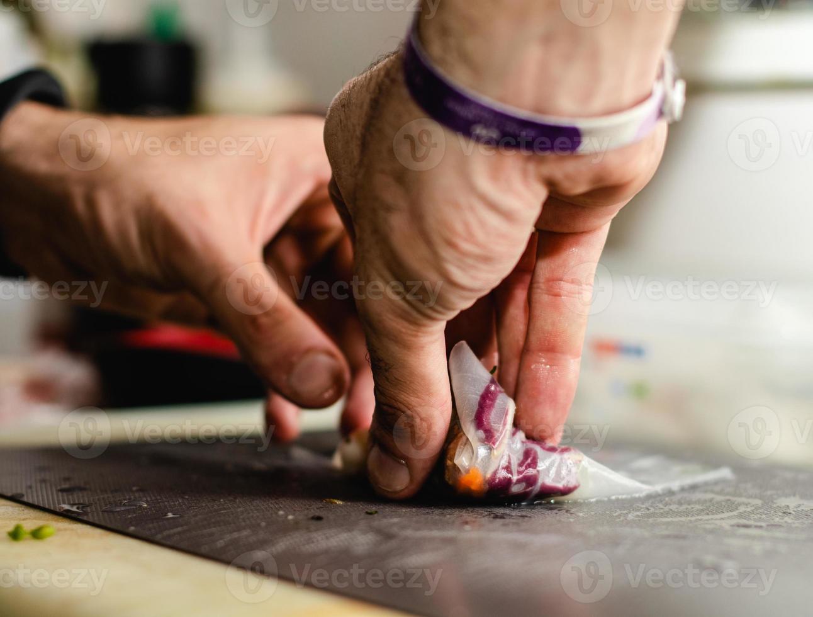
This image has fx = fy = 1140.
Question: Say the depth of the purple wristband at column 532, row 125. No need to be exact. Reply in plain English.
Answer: It's roughly 30 centimetres from the lens.

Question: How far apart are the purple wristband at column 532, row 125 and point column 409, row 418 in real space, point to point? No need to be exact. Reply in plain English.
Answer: The distance is about 10 centimetres.

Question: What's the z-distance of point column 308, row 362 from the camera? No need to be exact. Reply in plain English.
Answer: Roughly 41 centimetres.

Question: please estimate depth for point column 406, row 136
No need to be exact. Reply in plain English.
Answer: About 31 centimetres from the camera.

